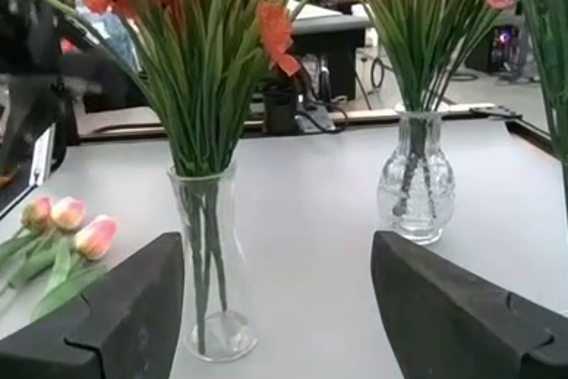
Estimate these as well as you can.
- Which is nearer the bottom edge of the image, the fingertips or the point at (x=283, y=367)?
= the point at (x=283, y=367)
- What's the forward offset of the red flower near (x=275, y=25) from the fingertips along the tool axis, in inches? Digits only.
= 5.5
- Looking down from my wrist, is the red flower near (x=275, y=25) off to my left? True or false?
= false
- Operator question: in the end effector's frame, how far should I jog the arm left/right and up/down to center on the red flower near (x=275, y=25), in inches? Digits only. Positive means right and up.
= (0.5, 1.7)
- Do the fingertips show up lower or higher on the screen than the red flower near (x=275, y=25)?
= lower
